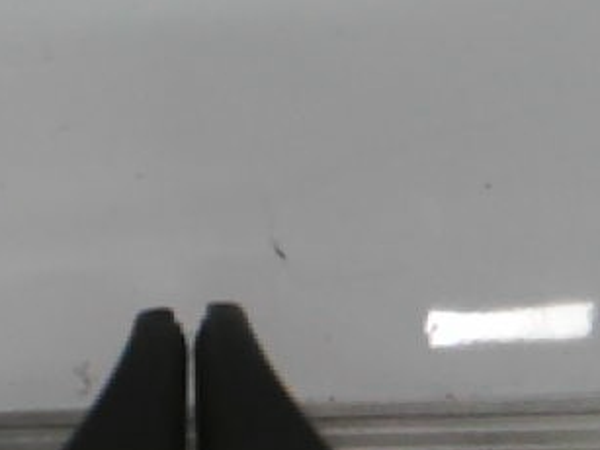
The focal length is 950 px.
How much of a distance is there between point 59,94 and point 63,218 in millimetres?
23

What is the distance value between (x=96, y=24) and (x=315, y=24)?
0.040 meters

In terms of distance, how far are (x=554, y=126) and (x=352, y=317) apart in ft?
0.157

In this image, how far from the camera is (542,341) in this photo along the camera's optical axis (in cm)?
16.9

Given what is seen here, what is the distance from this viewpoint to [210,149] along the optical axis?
0.171 meters

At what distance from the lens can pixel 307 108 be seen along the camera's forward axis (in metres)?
0.171

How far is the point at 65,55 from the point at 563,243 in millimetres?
94

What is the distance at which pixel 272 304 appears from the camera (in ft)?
0.562

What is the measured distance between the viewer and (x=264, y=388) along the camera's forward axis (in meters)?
0.094

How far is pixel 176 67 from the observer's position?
0.561ft

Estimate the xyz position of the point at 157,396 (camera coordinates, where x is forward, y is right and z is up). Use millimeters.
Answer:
(91, -13, -16)

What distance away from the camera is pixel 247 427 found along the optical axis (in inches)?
3.41

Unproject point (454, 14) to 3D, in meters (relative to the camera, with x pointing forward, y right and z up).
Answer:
(0.171, 0.027, 0.037)

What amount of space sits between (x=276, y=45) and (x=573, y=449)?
0.082 metres

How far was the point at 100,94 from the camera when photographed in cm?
17.1

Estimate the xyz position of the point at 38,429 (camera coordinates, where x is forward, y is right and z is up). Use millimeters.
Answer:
(165, -45, -35)

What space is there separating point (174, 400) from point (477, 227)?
9.2 cm

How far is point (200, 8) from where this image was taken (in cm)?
17.1
